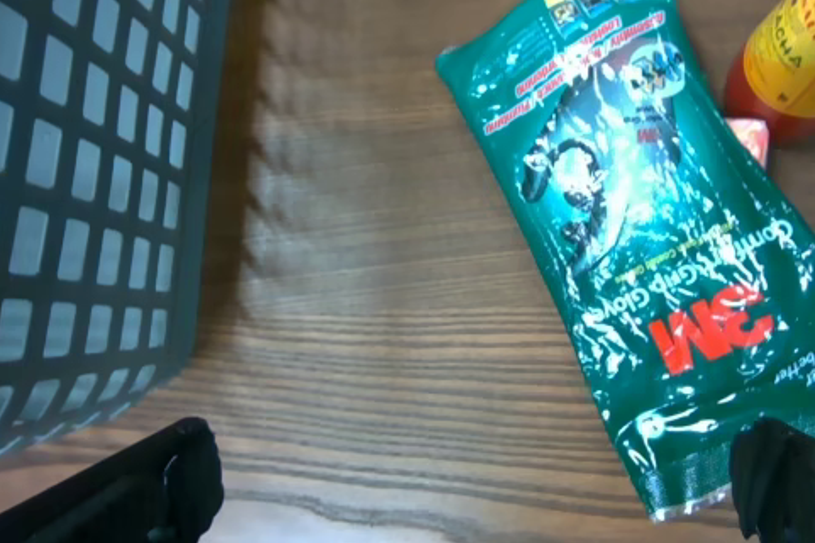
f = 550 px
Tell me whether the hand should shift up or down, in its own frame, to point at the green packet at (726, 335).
Go down.
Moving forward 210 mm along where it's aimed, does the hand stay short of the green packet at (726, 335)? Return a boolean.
False
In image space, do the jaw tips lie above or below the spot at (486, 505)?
The jaw tips appear above the spot at (486, 505) in the picture.
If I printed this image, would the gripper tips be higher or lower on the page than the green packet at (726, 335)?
The gripper tips are lower in the image.
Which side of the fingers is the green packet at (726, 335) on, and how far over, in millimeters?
It's 120 mm right.
